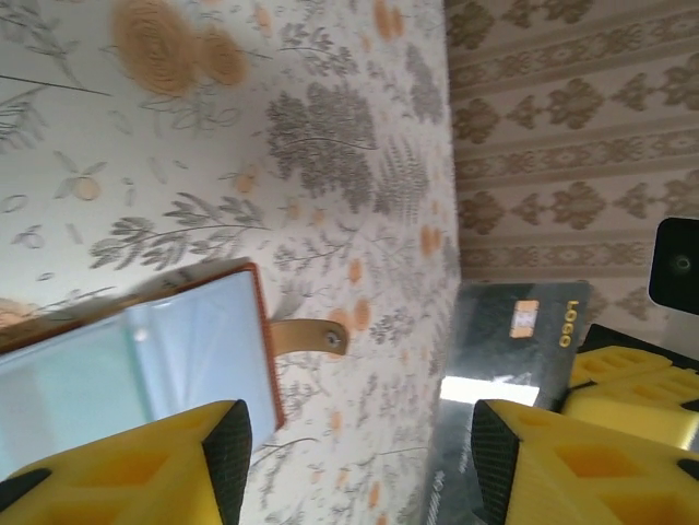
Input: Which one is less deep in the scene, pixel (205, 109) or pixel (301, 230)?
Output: pixel (205, 109)
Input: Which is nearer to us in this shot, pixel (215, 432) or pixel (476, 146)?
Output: pixel (215, 432)
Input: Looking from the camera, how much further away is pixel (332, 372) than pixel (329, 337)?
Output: about 5.2 cm
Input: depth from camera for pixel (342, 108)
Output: about 34.4 cm
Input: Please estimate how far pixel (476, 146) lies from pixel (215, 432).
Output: about 65.9 cm
